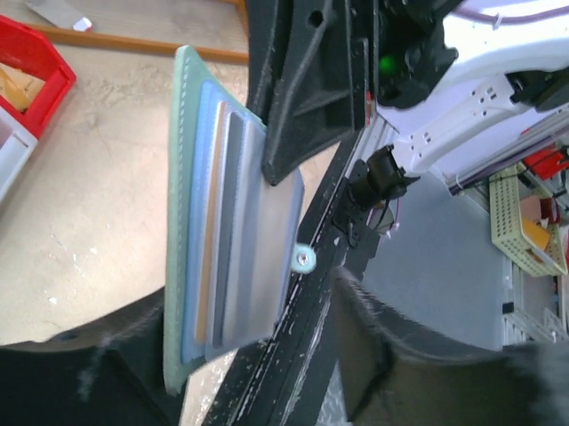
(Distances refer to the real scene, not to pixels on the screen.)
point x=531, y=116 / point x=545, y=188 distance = 41 centimeters
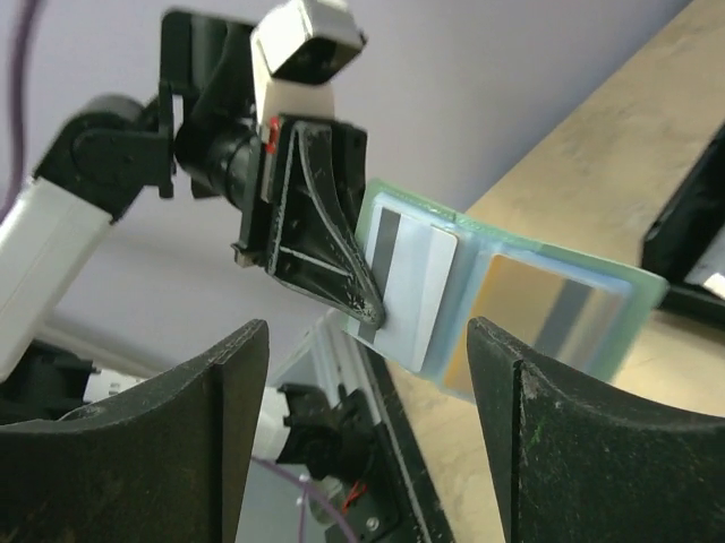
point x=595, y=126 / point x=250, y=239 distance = 53 centimeters
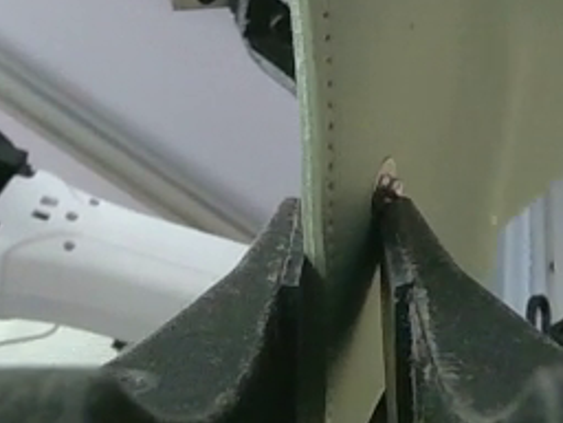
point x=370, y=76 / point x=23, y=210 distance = 33 centimeters
